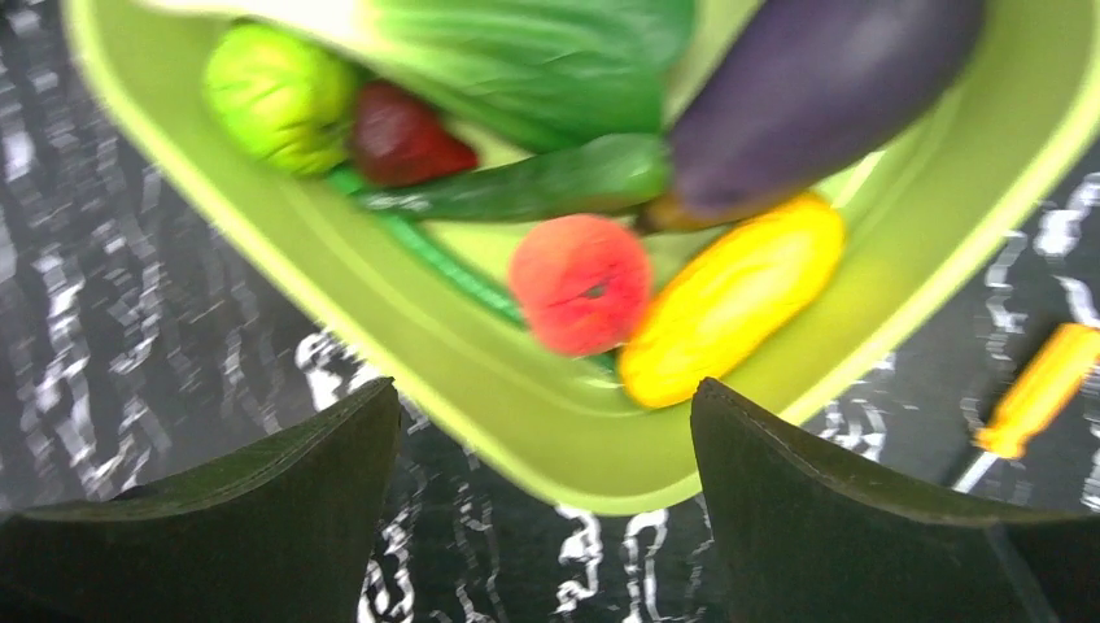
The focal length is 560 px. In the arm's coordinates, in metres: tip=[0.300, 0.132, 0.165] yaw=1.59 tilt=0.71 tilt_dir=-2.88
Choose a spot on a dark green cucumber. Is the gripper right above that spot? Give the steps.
Dark green cucumber: at (597, 178)
Spot straight below the gripper: (586, 322)
Gap right in the image ~ 0.003 m
Gap up in the image ~ 0.059 m
Image right, in the arm's axes = (cos(yaw), sin(yaw)) = (cos(1.59), sin(1.59)) = (-0.019, 1.000)
Image up, in the arm's axes = (-sin(yaw), cos(yaw)) = (-1.000, -0.019)
Move = gap right * image right + gap up * image up = 0.003 * (-0.019, 1.000) + 0.059 * (-1.000, -0.019) = (-0.059, 0.002) m
New position = tip + move = (0.300, 0.132) + (-0.059, 0.002) = (0.241, 0.134) m
Length of the move = sqrt((-0.059)**2 + 0.002**2) = 0.059 m
Lined up (within 0.02 m)? 0.059 >= 0.02, so no
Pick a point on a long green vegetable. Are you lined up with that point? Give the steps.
Long green vegetable: at (467, 279)
Spot straight below the gripper: (586, 322)
Gap right in the image ~ -0.069 m
Gap up in the image ~ 0.010 m
Image right, in the arm's axes = (cos(yaw), sin(yaw)) = (cos(1.59), sin(1.59)) = (-0.019, 1.000)
Image up, in the arm's axes = (-sin(yaw), cos(yaw)) = (-1.000, -0.019)
Move = gap right * image right + gap up * image up = -0.069 * (-0.019, 1.000) + 0.010 * (-1.000, -0.019) = (-0.009, -0.069) m
New position = tip + move = (0.300, 0.132) + (-0.009, -0.069) = (0.291, 0.063) m
Length of the move = sqrt((-0.009)**2 + (-0.069)**2) = 0.070 m
Lined up (within 0.02 m)? 0.070 >= 0.02, so no
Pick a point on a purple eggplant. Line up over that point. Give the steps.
Purple eggplant: at (838, 68)
Spot straight below the gripper: (586, 322)
Gap right in the image ~ 0.088 m
Gap up in the image ~ 0.095 m
Image right, in the arm's axes = (cos(yaw), sin(yaw)) = (cos(1.59), sin(1.59)) = (-0.019, 1.000)
Image up, in the arm's axes = (-sin(yaw), cos(yaw)) = (-1.000, -0.019)
Move = gap right * image right + gap up * image up = 0.088 * (-0.019, 1.000) + 0.095 * (-1.000, -0.019) = (-0.097, 0.086) m
New position = tip + move = (0.300, 0.132) + (-0.097, 0.086) = (0.203, 0.218) m
Length of the move = sqrt((-0.097)**2 + 0.086**2) = 0.130 m
Lined up already (within 0.02 m)? 0.130 >= 0.02, so no
